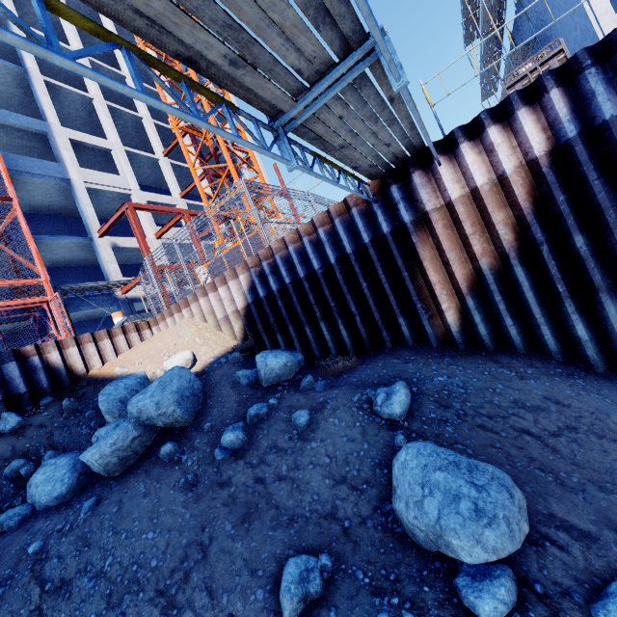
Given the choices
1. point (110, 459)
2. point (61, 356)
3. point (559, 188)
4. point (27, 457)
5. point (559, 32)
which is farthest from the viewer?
point (559, 32)

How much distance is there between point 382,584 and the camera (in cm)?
332

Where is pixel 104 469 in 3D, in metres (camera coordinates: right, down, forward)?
(-3.86, 3.04, 5.84)

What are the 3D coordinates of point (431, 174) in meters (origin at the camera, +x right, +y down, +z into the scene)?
(2.62, -2.85, 6.58)

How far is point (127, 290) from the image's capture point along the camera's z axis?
1919 cm

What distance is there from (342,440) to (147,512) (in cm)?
333

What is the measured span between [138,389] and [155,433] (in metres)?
1.83

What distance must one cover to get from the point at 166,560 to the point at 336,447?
2791mm

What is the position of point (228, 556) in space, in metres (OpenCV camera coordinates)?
(-1.06, 3.28, 4.07)

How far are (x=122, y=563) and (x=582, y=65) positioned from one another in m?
10.5

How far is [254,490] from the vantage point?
4.95 metres

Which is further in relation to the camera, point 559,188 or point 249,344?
point 249,344

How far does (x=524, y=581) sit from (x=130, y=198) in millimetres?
28329

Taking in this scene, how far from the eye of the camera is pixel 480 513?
293 centimetres

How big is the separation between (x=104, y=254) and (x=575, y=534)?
2355 cm

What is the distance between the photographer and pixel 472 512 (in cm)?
296

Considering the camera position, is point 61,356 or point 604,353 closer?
point 604,353

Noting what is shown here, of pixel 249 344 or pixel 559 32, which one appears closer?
pixel 249 344

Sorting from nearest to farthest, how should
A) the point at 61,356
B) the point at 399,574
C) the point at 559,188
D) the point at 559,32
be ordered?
the point at 399,574 < the point at 559,188 < the point at 61,356 < the point at 559,32

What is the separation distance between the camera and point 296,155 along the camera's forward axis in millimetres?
4160

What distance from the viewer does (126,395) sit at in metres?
7.71

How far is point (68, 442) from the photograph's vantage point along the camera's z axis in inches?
300

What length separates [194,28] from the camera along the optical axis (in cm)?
236
